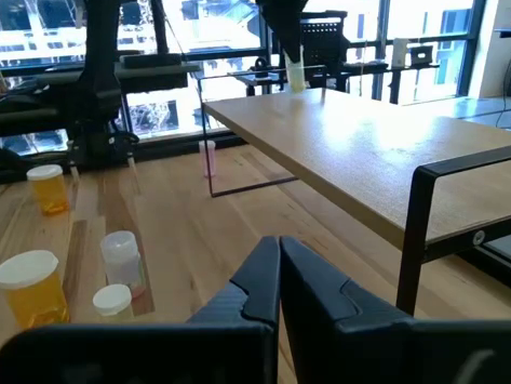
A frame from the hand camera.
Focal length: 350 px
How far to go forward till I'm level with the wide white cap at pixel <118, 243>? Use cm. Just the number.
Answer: 19
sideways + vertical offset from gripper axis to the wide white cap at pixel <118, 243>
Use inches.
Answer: left by 5, then down by 4
